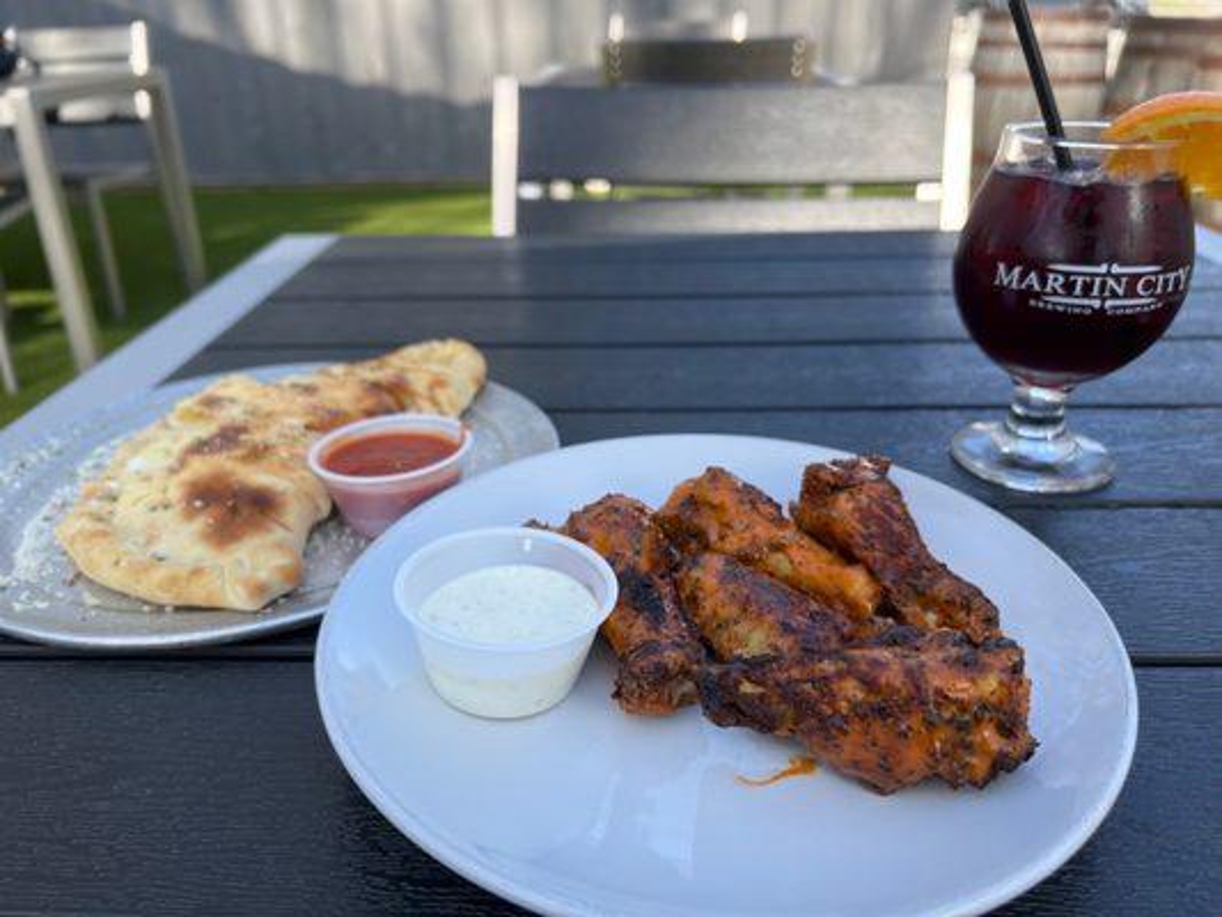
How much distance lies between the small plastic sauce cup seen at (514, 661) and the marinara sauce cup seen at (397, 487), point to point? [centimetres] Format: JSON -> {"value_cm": 15.2}
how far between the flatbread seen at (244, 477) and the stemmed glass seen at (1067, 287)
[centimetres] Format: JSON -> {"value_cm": 36.4}
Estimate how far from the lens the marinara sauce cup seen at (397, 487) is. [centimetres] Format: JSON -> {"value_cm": 59.0}
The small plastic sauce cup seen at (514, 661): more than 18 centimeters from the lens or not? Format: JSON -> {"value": true}
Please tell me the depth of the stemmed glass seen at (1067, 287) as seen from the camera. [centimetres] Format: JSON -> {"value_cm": 58.3}
